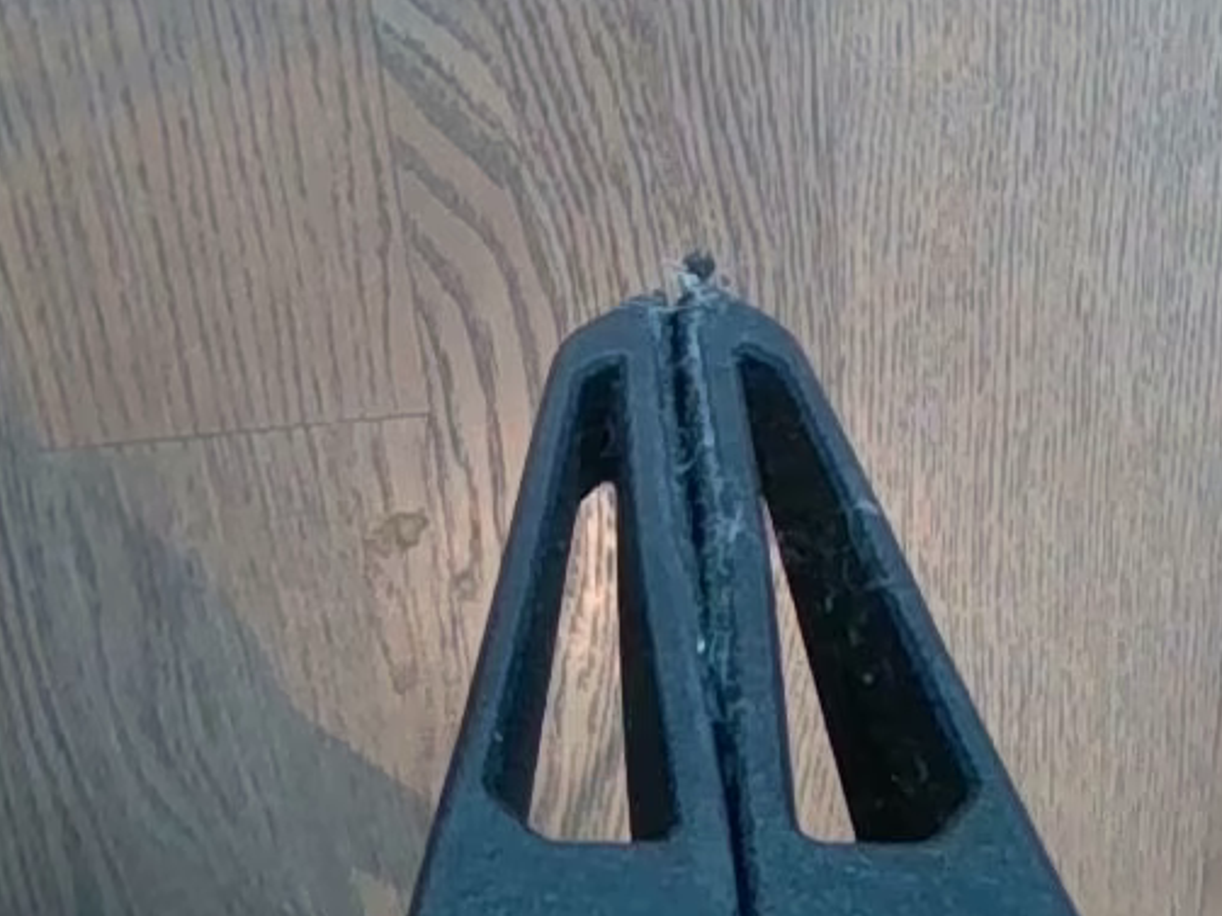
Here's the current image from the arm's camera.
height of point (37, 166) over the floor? roughly 0 millimetres
